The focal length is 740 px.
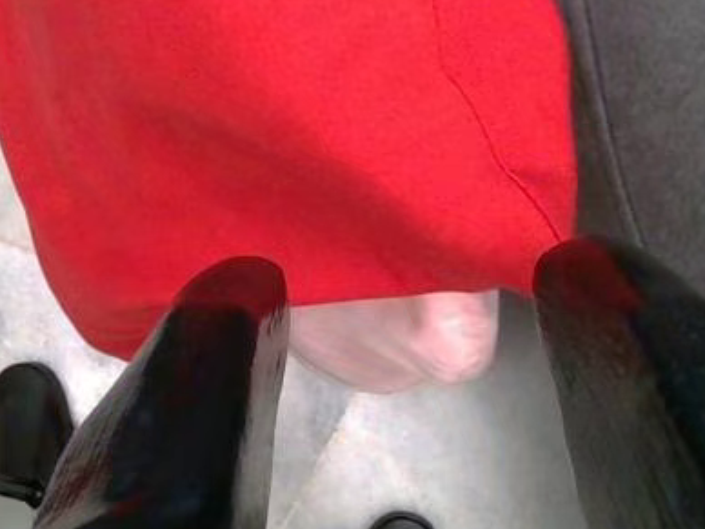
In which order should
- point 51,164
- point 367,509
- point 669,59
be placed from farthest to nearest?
1. point 367,509
2. point 51,164
3. point 669,59

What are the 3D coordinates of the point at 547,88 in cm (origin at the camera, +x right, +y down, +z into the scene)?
(4.6, -4.2, 17.7)

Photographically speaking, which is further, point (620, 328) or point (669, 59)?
point (669, 59)

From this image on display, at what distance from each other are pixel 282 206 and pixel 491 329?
0.130m

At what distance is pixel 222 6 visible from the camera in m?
0.175

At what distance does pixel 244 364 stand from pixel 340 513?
560mm

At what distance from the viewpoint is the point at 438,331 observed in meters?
0.294

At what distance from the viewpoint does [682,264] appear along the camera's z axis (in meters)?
0.211

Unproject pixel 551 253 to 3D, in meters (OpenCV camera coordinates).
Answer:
(0.027, -0.001, 0.102)

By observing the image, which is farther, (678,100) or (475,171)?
(678,100)

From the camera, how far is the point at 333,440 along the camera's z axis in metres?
0.604

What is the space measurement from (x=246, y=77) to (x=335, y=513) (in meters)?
0.488

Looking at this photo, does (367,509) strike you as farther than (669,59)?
Yes

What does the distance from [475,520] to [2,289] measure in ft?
1.512

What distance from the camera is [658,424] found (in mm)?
66

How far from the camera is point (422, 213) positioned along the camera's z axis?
169 mm

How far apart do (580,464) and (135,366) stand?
0.175ft

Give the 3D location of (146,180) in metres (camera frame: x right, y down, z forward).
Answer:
(-0.072, -0.029, 0.251)

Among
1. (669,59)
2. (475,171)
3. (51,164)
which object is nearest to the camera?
(475,171)

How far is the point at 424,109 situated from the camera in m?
0.164

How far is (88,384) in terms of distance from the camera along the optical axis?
639 mm

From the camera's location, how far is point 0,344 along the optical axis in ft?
2.126

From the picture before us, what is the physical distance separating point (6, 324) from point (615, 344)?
67.0cm
